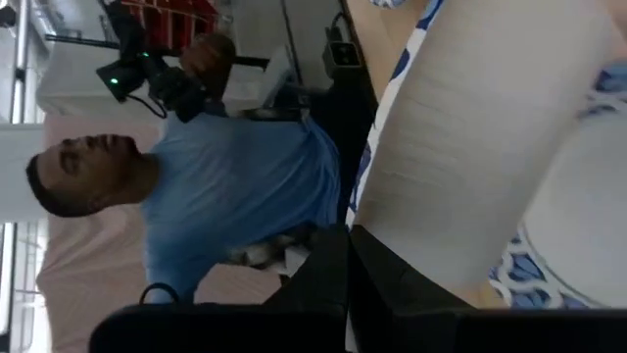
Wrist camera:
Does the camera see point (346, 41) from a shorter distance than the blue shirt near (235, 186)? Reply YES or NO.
YES

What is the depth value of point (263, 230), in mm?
1001 millimetres

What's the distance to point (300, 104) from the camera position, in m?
1.136 metres

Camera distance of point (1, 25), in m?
2.626 metres

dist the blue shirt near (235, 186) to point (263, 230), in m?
0.181 metres

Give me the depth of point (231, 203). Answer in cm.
90.6 centimetres

